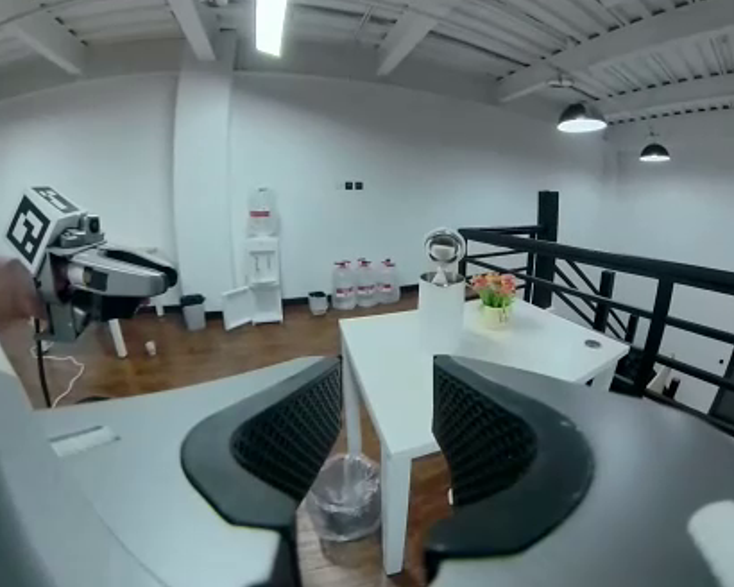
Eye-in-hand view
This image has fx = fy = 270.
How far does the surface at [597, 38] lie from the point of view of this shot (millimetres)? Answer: About 1374 mm.
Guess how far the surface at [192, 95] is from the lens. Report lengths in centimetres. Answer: About 196.6 cm.
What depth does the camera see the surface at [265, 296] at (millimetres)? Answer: About 2719 mm.
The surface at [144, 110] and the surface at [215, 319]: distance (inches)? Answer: About 95.1 in.
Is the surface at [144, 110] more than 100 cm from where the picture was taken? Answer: Yep.
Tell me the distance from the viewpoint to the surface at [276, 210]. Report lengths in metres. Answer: About 2.763 m.
